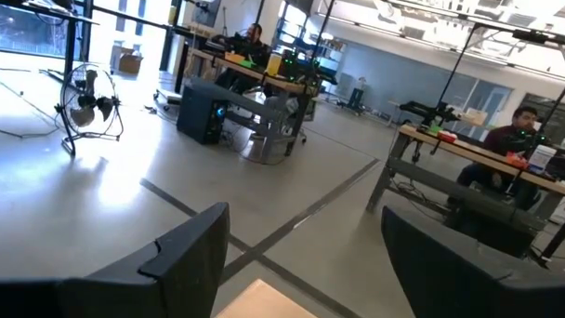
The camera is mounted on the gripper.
Compute the depth of the spot at 364,213 in camera coordinates.
Maybe 2.06 m.

From the viewpoint of this shot, is the spot at 135,170 under 4.2 m away?
yep

I need the actual distance from the spot at 430,277 to the spot at 135,170, not the on-screen one.
It comes to 1.88 m.

Would you say the spot at 430,277 or the spot at 193,142 is farther from the camera?
The spot at 193,142, I'd say.

What's the as-the-crow-flies distance from the spot at 142,30 to the spot at 245,106?
About 2.12 m, straight-line.

If I'm looking through this camera, how far away is the spot at 34,113?
The spot at 34,113 sits about 2.06 m away.

How far from the camera would you say the spot at 245,106 is?
Estimated at 2.54 m.

What's the camera's distance to the spot at 142,30?
Roughly 3.66 m from the viewpoint.

